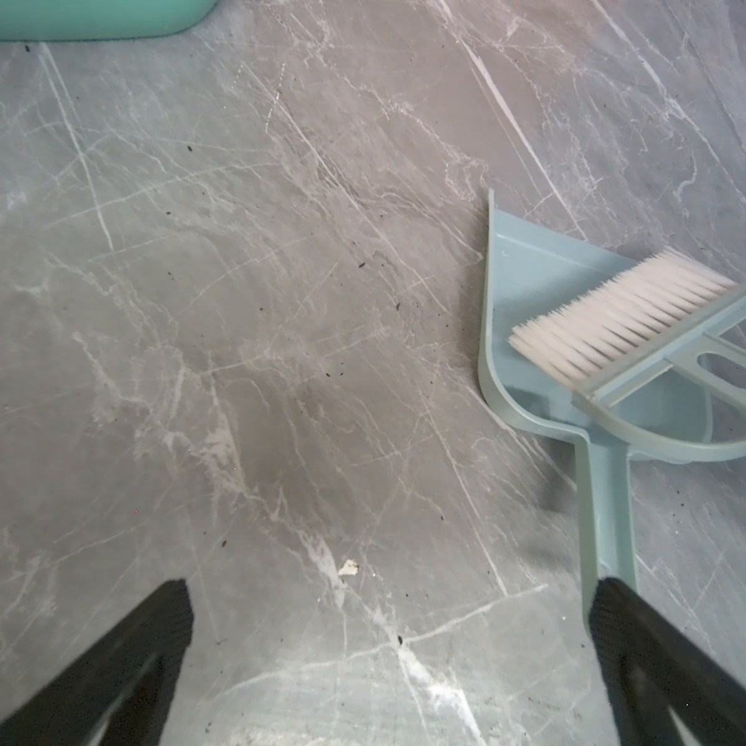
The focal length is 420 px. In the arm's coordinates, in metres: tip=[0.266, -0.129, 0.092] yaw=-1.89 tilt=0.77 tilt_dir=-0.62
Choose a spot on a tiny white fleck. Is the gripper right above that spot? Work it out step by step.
Tiny white fleck: at (347, 567)
Spot straight below the gripper: (335, 552)
Gap right in the picture ≈ 0.005 m
Gap up in the picture ≈ -0.006 m
Picture right, in the arm's axes = (cos(yaw), sin(yaw)) = (cos(-1.89), sin(-1.89)) = (-0.314, -0.949)
Picture up, in the arm's axes = (-sin(yaw), cos(yaw)) = (0.949, -0.314)
Move = gap right × picture right + gap up × picture up = 0.005 × (-0.314, -0.949) + (-0.006) × (0.949, -0.314) = (-0.007, -0.003) m
Target = tip + move = (0.266, -0.129) + (-0.007, -0.003) = (0.259, -0.132) m
Length of the move = √((-0.007)² + (-0.003)²) = 0.008 m
Lined up (within 0.02 m)? 0.008 < 0.02, so yes
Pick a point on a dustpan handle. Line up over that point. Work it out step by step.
Dustpan handle: at (612, 510)
Spot straight below the gripper: (335, 552)
Gap right in the picture ≈ 0.111 m
Gap up in the picture ≈ 0.014 m
Picture right, in the arm's axes = (cos(yaw), sin(yaw)) = (cos(-1.89), sin(-1.89)) = (-0.314, -0.949)
Picture up, in the arm's axes = (-sin(yaw), cos(yaw)) = (0.949, -0.314)
Move = gap right × picture right + gap up × picture up = 0.111 × (-0.314, -0.949) + 0.014 × (0.949, -0.314) = (-0.022, -0.110) m
Target = tip + move = (0.266, -0.129) + (-0.022, -0.110) = (0.244, -0.239) m
Length of the move = √((-0.022)² + (-0.110)²) = 0.112 m
Lined up to begin with (within 0.02 m)? 0.112 ≥ 0.02, so no
